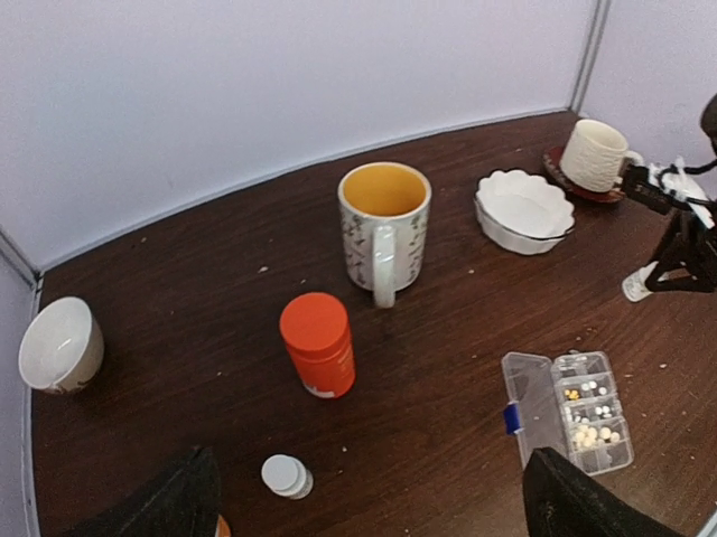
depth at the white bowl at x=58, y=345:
0.34 metres.
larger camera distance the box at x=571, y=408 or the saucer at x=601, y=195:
The saucer.
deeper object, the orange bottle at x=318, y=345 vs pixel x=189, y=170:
Pixel x=189, y=170.
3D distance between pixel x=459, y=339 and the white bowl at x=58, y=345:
0.47 metres.
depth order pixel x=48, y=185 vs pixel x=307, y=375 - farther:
Pixel x=48, y=185.
